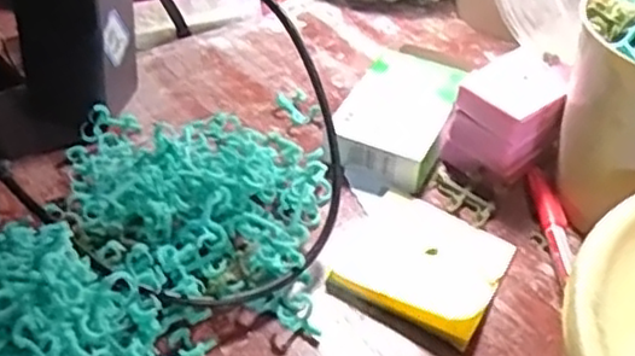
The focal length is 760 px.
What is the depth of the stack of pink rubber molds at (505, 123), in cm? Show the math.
Endpoints: (529, 48), (492, 177)
Real size ≈ 8.0 cm
Size in the image = √((529 − 492)² + (177 − 48)²) = 134 px
Depth = focal length × real size ÷ size in the image = 760 × 8.0 ÷ 134 = 45.4 cm
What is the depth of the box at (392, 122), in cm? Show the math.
Endpoints: (412, 54), (367, 191)
Real size ≈ 9.0 cm
Size in the image = √((412 − 367)² + (191 − 54)²) = 144 px
Depth = focal length × real size ÷ size in the image = 760 × 9.0 ÷ 144 = 47.5 cm
